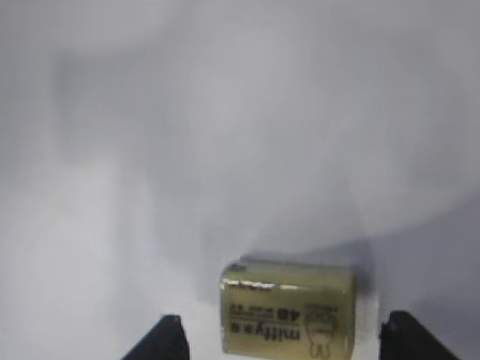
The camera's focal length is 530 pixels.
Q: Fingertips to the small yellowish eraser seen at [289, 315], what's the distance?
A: Close to 1 cm.
